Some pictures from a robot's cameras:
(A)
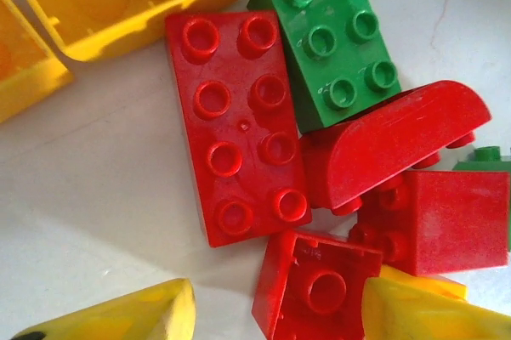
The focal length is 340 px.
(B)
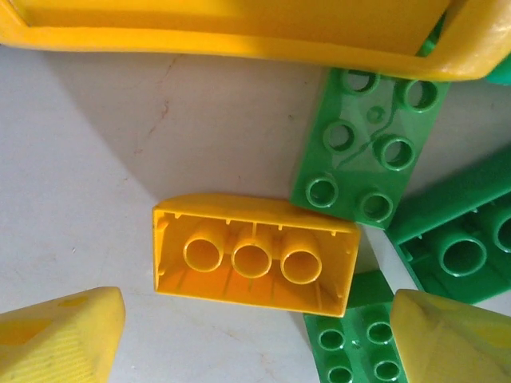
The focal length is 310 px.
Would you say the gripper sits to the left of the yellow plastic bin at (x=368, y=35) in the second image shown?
yep
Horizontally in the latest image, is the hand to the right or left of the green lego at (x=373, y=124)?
left
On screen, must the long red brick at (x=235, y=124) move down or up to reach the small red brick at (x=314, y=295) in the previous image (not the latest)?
down
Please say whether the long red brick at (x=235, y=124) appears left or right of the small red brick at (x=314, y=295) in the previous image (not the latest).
left
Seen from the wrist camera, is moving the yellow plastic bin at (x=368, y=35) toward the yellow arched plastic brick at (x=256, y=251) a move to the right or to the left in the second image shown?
left
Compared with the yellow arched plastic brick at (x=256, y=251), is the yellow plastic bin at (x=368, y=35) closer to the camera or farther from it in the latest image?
closer
